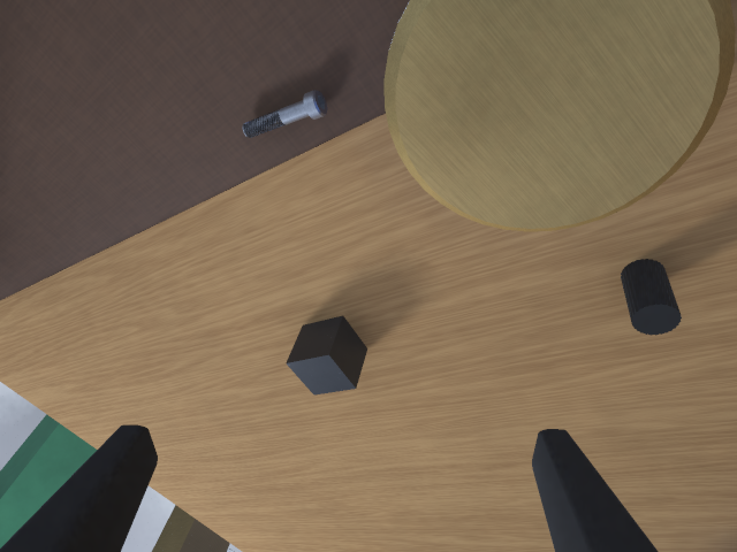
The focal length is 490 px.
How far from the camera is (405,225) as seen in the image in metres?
0.204

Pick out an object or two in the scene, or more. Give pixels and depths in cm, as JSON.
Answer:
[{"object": "cap", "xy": [650, 297], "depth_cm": 17.4}, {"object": "cube", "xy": [327, 355], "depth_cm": 23.0}, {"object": "bolt", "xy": [288, 114], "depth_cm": 17.5}, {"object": "can", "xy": [553, 101], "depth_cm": 12.5}]

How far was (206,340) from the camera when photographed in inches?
11.43

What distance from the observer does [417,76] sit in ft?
0.421

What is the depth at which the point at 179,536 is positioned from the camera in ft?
5.404

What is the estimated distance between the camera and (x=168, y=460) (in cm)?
42.0

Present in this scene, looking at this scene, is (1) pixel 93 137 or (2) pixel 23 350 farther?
(2) pixel 23 350

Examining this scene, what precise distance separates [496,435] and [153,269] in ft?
0.703

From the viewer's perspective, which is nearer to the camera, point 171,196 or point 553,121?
point 553,121

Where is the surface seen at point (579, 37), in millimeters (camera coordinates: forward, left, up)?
(114, -49, 56)

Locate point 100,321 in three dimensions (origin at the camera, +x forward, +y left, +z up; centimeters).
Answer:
(30.2, 16.5, -2.8)

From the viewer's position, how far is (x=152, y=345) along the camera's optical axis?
307 mm

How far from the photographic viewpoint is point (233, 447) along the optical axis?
37.6 cm

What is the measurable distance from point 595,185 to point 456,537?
34.9cm

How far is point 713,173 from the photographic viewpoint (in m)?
0.162

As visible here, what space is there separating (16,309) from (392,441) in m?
0.256

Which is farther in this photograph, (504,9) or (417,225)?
(417,225)

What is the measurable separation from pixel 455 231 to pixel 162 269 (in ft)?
0.507
